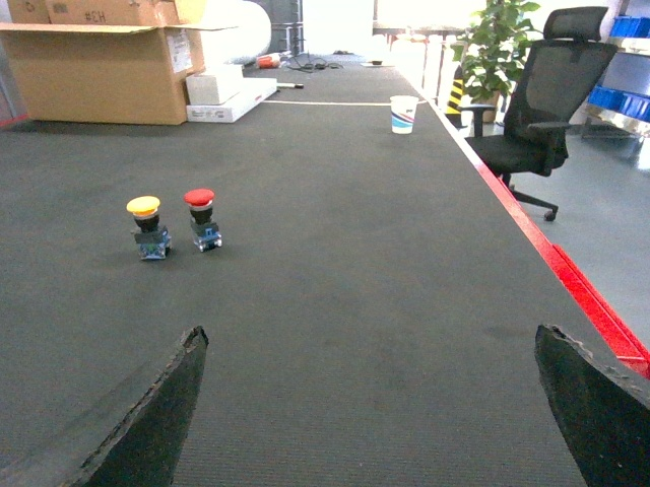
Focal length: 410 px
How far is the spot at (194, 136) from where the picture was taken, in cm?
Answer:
Roughly 106.5 centimetres.
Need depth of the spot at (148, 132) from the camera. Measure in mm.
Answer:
Roughly 1103 millimetres.
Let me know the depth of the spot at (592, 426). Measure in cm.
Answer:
Roughly 8.2 centimetres.
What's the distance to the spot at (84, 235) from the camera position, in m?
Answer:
Roughly 0.601 metres.
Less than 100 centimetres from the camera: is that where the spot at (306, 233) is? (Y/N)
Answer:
Y.
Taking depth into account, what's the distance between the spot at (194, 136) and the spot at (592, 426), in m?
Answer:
Roughly 1.118 metres.
